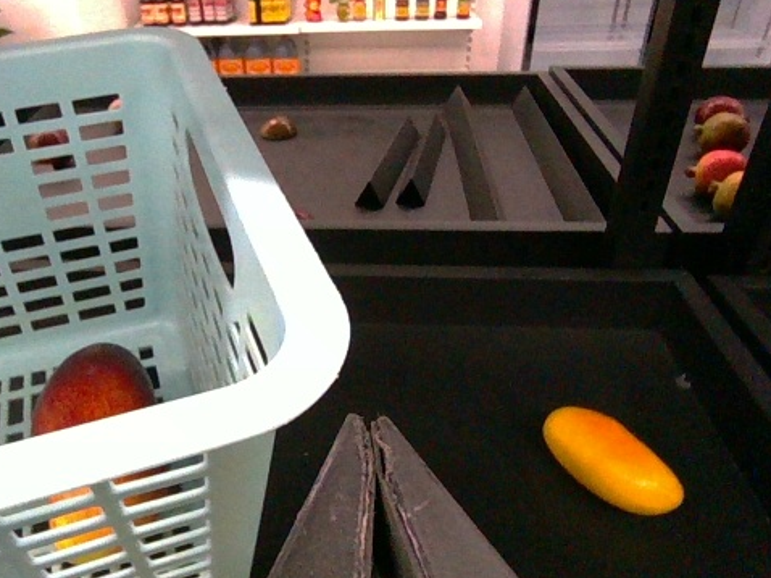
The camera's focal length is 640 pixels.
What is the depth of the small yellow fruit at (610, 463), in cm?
58.5
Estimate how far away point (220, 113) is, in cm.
27.8
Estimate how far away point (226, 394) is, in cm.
15.0
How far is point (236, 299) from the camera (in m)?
0.237
